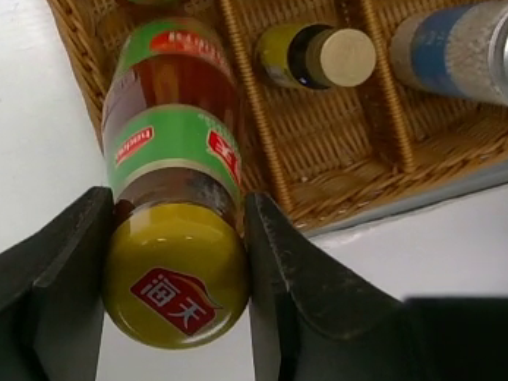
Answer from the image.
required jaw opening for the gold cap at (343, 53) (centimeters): 3.2
